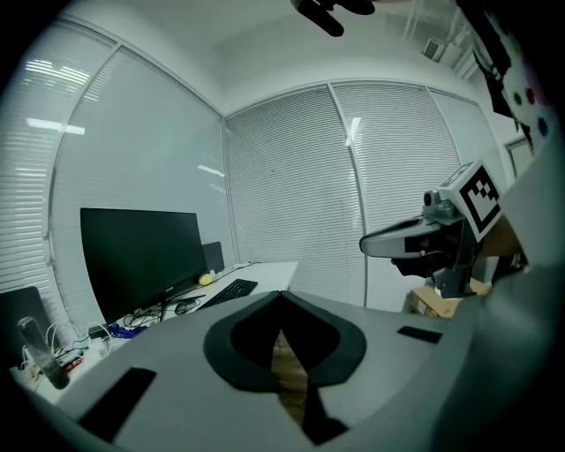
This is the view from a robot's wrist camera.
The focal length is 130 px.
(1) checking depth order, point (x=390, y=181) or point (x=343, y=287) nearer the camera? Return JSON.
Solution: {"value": "point (x=390, y=181)"}
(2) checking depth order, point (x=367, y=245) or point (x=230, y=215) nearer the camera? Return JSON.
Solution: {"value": "point (x=367, y=245)"}
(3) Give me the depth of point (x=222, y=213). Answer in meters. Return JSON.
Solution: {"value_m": 1.167}
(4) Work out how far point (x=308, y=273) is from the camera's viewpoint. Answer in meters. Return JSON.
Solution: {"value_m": 1.086}
